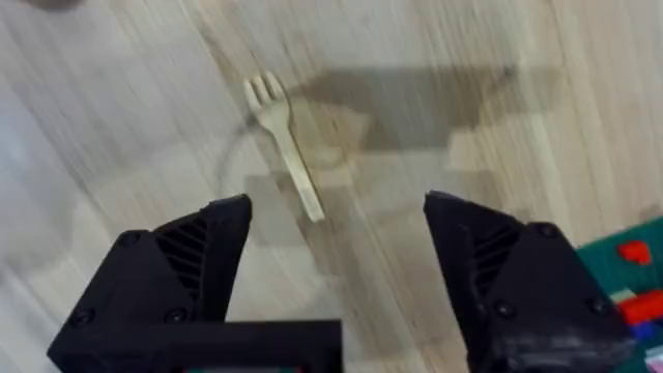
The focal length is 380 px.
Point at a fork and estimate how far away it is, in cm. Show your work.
Location: (263, 88)
Edges: (256, 77), (324, 213)
Span in the image = sqrt((324 - 256)^2 + (213 - 77)^2) = 152 px
True span: about 10.9 cm
Distance from the camera = focal length * true span / span in the image = 380 * 10.9 / 152 = 27.2 cm
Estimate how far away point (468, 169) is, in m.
0.280
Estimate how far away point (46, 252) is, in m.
0.299
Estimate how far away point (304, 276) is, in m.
0.307
